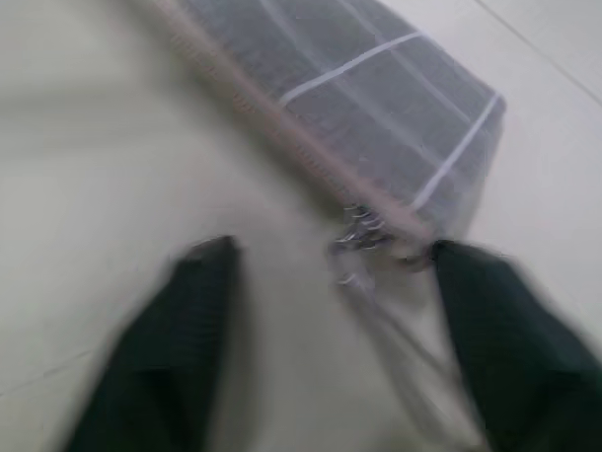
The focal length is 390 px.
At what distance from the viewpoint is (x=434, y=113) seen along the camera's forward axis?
0.124 metres

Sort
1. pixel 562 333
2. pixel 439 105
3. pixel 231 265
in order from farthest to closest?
pixel 439 105
pixel 231 265
pixel 562 333

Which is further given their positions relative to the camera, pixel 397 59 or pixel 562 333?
pixel 397 59

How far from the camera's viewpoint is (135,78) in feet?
0.369

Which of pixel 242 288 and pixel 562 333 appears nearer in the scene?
pixel 562 333

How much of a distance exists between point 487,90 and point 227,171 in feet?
0.367

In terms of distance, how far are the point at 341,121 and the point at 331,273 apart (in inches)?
1.58

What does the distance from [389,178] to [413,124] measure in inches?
1.05

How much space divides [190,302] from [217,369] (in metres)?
0.017

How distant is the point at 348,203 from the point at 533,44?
0.209m

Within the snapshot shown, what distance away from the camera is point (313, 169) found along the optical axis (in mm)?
102

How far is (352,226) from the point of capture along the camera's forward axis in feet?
0.334

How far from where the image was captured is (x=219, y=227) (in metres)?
0.099

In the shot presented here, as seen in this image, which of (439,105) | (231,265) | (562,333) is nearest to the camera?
(562,333)

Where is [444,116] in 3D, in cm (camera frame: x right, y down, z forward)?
(4.6, -3.5, 12.6)

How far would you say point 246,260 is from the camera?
9.8 centimetres

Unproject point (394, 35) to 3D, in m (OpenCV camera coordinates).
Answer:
(0.033, -0.069, 0.139)

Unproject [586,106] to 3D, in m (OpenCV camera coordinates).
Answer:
(0.152, -0.064, 0.209)

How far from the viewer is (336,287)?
0.100 m

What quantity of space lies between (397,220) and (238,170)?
0.045m

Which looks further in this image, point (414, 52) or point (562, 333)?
point (414, 52)

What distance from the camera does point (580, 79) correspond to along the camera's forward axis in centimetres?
22.5

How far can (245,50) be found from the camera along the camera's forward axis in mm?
100
